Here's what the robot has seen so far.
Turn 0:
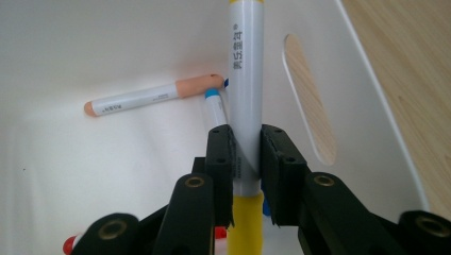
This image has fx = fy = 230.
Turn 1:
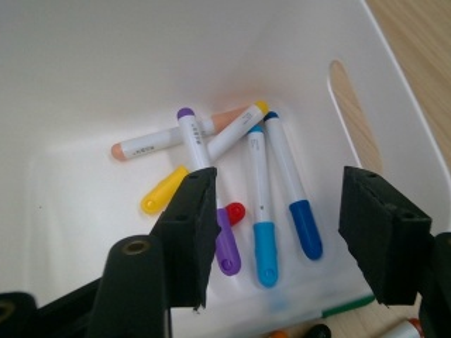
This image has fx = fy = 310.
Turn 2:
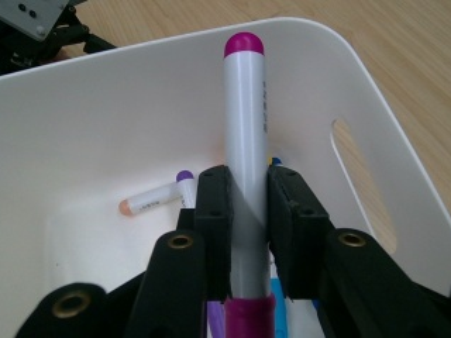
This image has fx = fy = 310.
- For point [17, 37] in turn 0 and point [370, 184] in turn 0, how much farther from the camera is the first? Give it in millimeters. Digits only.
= 58
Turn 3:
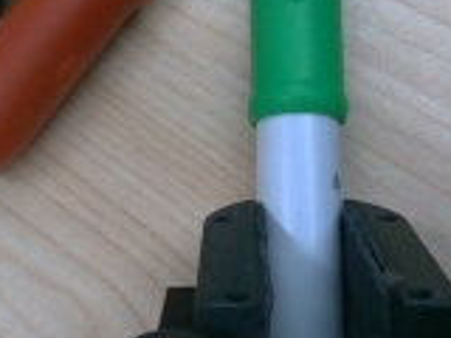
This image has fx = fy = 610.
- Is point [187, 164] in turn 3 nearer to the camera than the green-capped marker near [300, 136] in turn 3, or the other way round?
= green-capped marker near [300, 136] in turn 3
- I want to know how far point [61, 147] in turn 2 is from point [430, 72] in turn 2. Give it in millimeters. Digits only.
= 366
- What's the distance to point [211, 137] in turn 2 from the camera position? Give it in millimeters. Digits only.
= 259
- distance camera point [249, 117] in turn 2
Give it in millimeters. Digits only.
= 94
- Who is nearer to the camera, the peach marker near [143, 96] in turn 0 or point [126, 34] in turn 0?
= point [126, 34] in turn 0
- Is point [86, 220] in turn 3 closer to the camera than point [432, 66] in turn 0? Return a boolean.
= true
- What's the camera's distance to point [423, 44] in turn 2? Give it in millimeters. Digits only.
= 344
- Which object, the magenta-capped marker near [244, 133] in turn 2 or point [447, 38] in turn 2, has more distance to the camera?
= point [447, 38] in turn 2
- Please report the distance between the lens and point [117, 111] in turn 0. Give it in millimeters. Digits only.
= 220
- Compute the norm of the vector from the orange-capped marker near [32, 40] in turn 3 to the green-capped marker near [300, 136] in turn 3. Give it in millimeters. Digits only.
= 50
